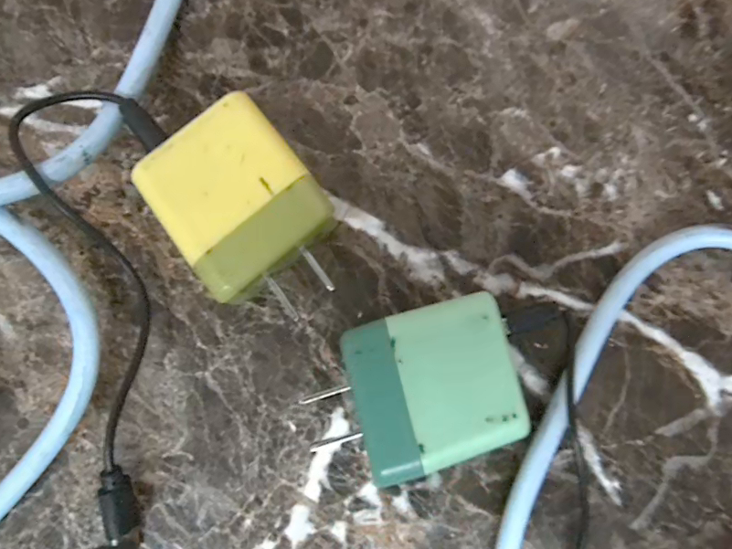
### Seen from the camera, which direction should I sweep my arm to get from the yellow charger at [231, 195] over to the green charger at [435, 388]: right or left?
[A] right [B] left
[A] right

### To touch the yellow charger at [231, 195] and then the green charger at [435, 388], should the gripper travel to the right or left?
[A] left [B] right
[B] right

